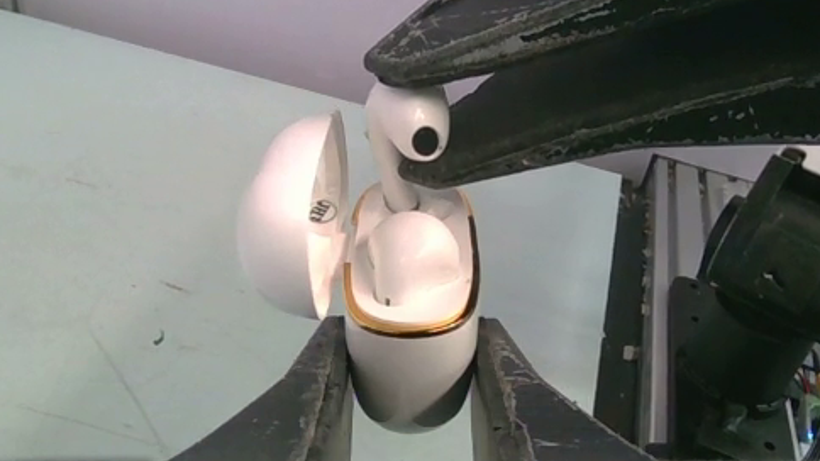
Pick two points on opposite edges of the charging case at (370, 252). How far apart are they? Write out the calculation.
Actual size ≈ 4.8 cm
Edge pixels: (273, 143), (470, 365)
Size in pixels = √((470 − 273)² + (365 − 143)²) = 297 px
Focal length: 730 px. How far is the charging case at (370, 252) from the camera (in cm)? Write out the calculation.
Distance from the camera = focal length × actual size ÷ size in pixels = 730 × 4.8 ÷ 297 = 11.8 cm
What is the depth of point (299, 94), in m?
0.714
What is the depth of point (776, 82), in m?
0.120
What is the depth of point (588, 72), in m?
0.128
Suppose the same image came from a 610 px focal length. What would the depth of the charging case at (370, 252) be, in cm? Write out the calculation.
Distance from the camera = focal length × actual size ÷ size in pixels = 610 × 4.8 ÷ 297 = 9.9 cm
